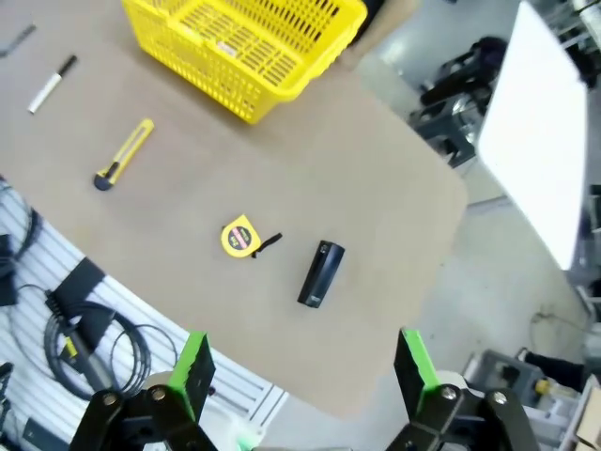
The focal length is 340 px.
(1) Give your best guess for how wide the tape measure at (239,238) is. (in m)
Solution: 0.060 m
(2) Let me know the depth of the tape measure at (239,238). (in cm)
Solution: 54.9 cm
